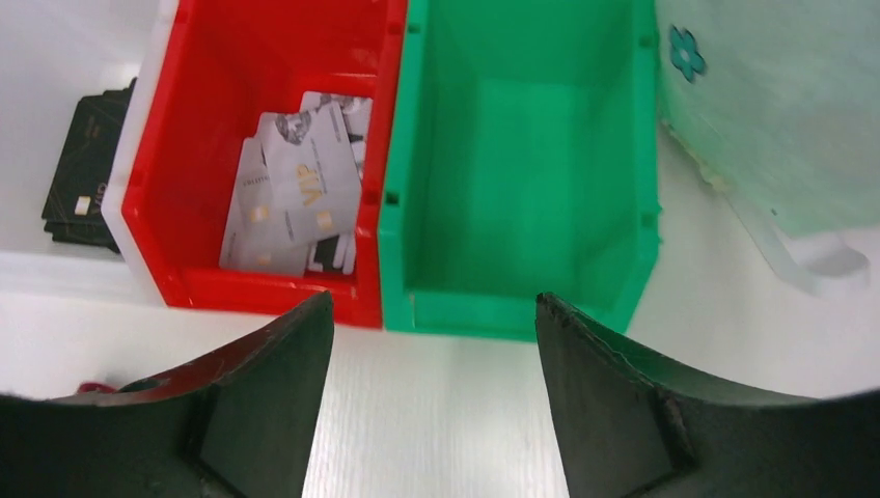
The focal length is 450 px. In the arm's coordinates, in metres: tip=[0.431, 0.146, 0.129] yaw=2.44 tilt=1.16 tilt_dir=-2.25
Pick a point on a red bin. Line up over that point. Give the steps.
Red bin: at (257, 51)
Spot straight below the gripper: (443, 326)
Gap right in the image ≈ -0.114 m
Gap up in the image ≈ 0.171 m
Image right, in the arm's axes = (cos(yaw), sin(yaw)) = (cos(2.44), sin(2.44)) = (-0.764, 0.645)
Image up, in the arm's axes = (-sin(yaw), cos(yaw)) = (-0.645, -0.764)
Move = gap right * image right + gap up * image up = -0.114 * (-0.764, 0.645) + 0.171 * (-0.645, -0.764) = (-0.023, -0.204) m
New position = tip + move = (0.431, 0.146) + (-0.023, -0.204) = (0.408, -0.058) m
Distance to move = sqrt((-0.023)^2 + (-0.204)^2) = 0.205 m
Lined up before the move (within 0.02 m)? 0.205 >= 0.02, so no
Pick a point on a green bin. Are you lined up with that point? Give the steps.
Green bin: at (521, 208)
Spot straight below the gripper: (443, 326)
Gap right in the image ≈ 0.047 m
Gap up in the image ≈ 0.073 m
Image right, in the arm's axes = (cos(yaw), sin(yaw)) = (cos(2.44), sin(2.44)) = (-0.764, 0.645)
Image up, in the arm's axes = (-sin(yaw), cos(yaw)) = (-0.645, -0.764)
Move = gap right * image right + gap up * image up = 0.047 * (-0.764, 0.645) + 0.073 * (-0.645, -0.764) = (-0.083, -0.025) m
New position = tip + move = (0.431, 0.146) + (-0.083, -0.025) = (0.348, 0.121) m
Distance to move = sqrt((-0.083)^2 + (-0.025)^2) = 0.087 m
Lined up (within 0.02 m)? 0.087 >= 0.02, so no
